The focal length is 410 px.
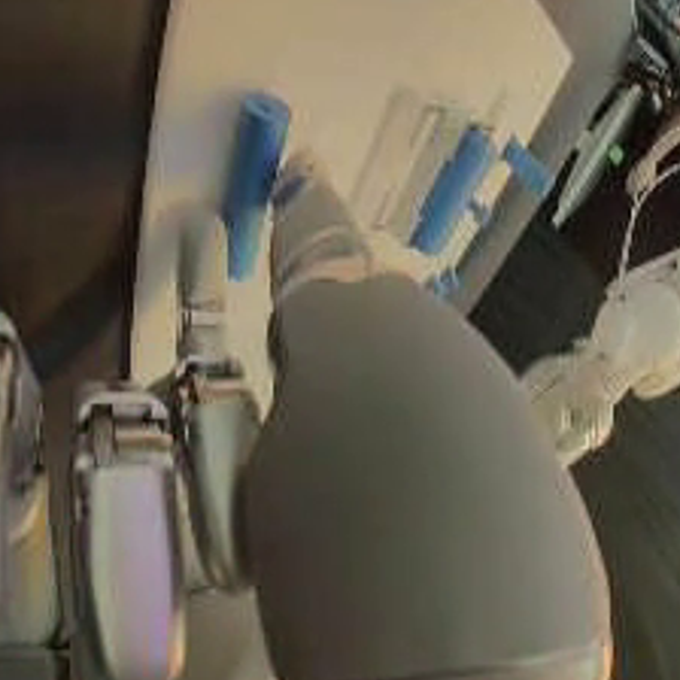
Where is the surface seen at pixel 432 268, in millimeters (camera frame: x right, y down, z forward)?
(82, -50, 357)

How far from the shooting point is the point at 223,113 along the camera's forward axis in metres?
0.106

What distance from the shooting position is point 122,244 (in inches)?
4.36

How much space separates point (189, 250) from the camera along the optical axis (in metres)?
0.121

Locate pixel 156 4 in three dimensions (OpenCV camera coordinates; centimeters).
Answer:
(-4.0, -6.2, 7.5)

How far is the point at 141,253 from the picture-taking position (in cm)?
11.4

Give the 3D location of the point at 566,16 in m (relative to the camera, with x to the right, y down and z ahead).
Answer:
(0.181, -0.196, 0.256)

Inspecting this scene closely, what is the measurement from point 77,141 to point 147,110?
0.064 ft

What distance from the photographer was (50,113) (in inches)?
2.77

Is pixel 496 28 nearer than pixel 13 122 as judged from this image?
No

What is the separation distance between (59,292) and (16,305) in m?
0.013

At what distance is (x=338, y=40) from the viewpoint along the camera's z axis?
0.122m

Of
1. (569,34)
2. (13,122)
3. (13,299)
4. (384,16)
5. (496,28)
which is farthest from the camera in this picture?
(569,34)

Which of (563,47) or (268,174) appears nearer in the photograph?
(268,174)

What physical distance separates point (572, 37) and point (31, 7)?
391 mm

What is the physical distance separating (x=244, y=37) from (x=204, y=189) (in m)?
0.040

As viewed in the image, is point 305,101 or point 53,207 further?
point 305,101

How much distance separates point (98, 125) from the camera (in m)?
0.082

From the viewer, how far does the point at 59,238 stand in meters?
0.091

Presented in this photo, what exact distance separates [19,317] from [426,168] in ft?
0.580

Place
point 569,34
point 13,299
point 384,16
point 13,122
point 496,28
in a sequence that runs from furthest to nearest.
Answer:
point 569,34 > point 496,28 > point 384,16 > point 13,299 > point 13,122

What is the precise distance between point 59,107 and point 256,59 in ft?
0.180

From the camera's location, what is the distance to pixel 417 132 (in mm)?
168
